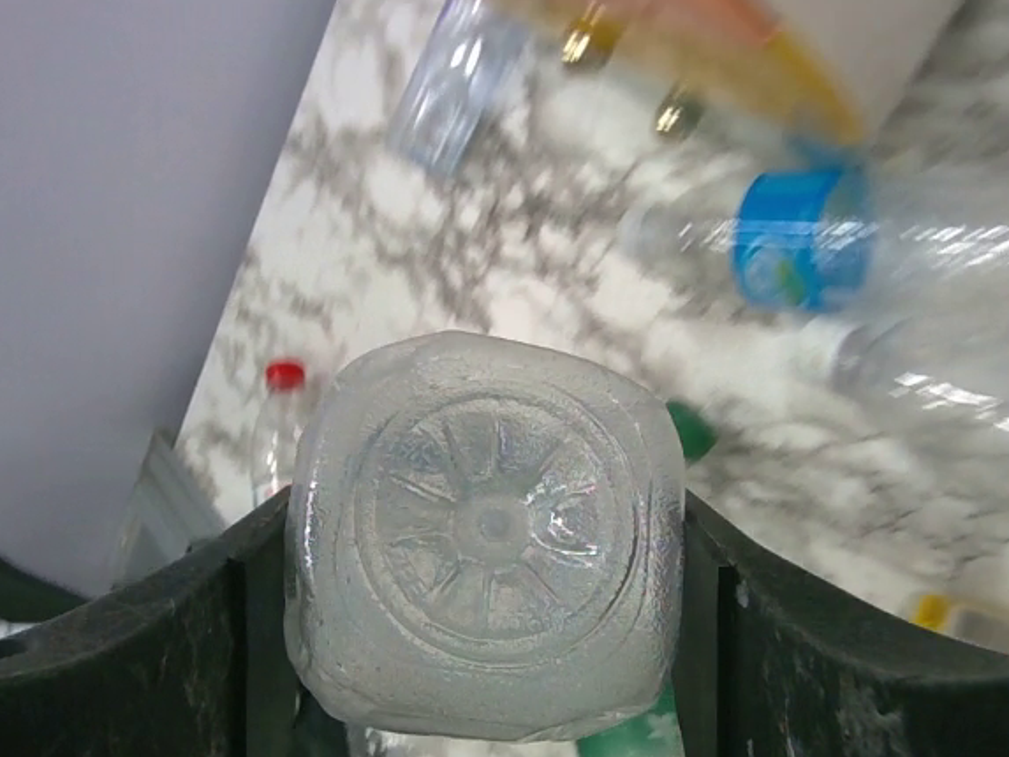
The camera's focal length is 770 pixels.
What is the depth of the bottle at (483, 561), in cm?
12.3
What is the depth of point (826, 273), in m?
0.330
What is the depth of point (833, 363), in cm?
37.3
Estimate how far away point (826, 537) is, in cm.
36.4
